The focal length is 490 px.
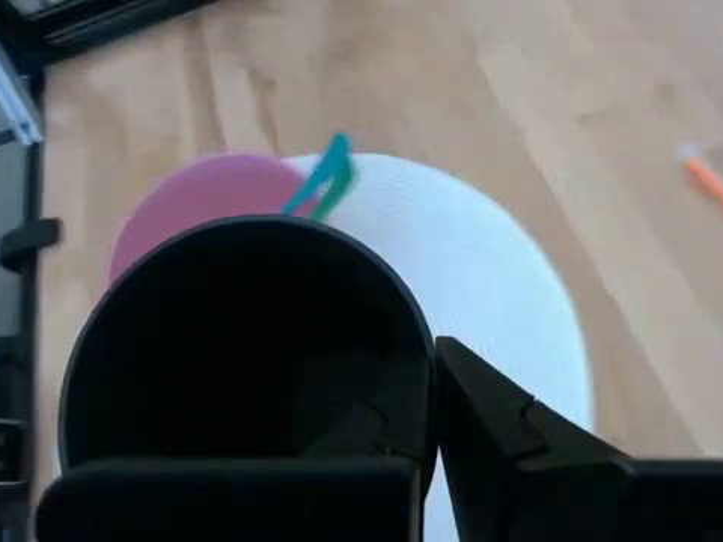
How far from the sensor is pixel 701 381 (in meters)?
0.278

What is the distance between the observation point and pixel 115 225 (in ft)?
1.404

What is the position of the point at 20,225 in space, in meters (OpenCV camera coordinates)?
(-0.311, -0.042, 0.450)

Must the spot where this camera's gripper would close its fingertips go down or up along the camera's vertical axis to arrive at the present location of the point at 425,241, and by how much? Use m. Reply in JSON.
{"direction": "up", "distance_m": 0.040}

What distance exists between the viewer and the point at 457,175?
14.68 inches

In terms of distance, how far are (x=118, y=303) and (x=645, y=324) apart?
0.301 meters

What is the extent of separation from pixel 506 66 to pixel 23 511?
49.6 cm

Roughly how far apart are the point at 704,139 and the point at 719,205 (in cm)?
5.6

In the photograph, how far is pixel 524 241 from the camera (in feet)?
1.099

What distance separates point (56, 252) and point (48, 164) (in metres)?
0.106

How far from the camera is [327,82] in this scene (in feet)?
1.453

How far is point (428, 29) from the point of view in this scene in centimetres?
44.3

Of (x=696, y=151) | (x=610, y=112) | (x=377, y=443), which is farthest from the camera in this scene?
(x=610, y=112)

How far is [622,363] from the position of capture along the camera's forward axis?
0.959ft

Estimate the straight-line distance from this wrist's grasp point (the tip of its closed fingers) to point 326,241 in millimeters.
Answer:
35

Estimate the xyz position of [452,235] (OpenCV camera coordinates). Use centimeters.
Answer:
(6.6, -2.5, 34.9)

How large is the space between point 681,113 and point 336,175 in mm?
270

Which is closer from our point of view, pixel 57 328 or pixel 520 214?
pixel 520 214

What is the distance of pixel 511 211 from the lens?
0.351 meters

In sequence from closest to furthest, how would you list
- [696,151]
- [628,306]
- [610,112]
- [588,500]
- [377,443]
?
[588,500] < [377,443] < [628,306] < [696,151] < [610,112]

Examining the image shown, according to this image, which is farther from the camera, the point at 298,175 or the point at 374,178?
the point at 374,178

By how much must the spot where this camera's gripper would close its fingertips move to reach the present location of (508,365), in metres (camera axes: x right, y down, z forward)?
(0.079, 0.041, 0.196)

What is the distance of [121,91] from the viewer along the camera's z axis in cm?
50.1

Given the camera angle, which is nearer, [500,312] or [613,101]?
[500,312]

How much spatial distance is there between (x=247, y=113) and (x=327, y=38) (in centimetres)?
10.8

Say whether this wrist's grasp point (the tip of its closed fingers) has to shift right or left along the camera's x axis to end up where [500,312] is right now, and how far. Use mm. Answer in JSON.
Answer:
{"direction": "right", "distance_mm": 78}

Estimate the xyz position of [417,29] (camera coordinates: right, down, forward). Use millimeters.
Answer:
(53, -223, 446)
